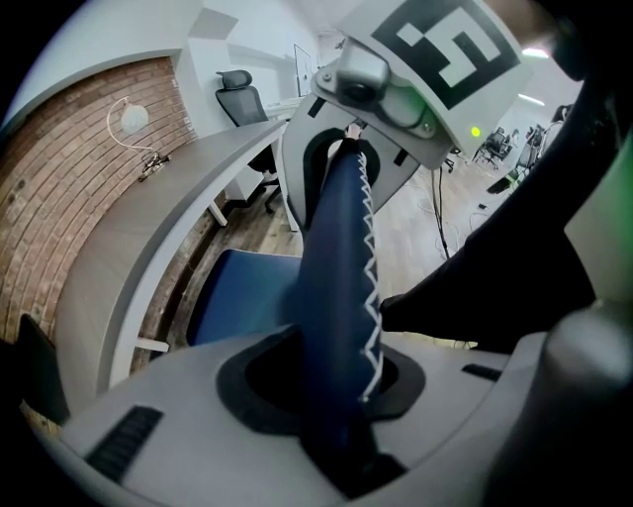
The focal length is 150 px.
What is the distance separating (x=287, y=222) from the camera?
3.845ft

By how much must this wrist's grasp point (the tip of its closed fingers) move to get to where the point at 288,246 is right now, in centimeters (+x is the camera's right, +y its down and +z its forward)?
(-21.0, -9.5, 93.2)

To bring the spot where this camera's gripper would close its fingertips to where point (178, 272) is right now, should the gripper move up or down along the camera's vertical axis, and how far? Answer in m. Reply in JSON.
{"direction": "down", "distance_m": 0.093}

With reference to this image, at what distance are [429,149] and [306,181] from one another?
0.094 meters

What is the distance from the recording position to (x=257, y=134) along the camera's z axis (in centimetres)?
40.7

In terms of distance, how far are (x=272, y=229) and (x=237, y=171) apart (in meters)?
0.779

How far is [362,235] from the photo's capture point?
8.2 cm

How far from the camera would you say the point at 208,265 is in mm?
978

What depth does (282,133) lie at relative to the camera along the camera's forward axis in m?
0.584

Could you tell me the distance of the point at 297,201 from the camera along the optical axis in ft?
0.414

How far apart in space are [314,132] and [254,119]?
1.290 metres

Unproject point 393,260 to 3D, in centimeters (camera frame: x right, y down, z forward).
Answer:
(50.6, 6.0, 92.6)

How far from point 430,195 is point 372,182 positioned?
5.788 ft

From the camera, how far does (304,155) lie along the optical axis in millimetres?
99

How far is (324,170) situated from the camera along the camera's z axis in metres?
0.126

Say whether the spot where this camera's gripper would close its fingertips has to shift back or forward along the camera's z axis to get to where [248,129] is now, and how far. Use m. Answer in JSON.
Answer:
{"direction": "forward", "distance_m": 0.383}

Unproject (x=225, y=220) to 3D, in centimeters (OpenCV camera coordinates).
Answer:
(-80.5, -27.7, 117.4)

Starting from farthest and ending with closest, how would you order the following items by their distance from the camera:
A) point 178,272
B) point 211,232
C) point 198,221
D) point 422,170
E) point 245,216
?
point 422,170
point 245,216
point 211,232
point 198,221
point 178,272

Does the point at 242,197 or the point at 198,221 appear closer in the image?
the point at 198,221

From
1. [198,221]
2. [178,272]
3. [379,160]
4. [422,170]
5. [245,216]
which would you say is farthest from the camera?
[422,170]

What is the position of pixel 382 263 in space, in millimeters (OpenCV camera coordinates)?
(424, 78, 921)

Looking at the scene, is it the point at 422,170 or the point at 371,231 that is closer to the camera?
the point at 371,231

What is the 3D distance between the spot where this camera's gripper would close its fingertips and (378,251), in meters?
0.960

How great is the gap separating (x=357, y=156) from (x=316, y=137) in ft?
0.106

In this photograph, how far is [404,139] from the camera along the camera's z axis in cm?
7.7

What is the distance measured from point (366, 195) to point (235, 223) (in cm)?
135.2
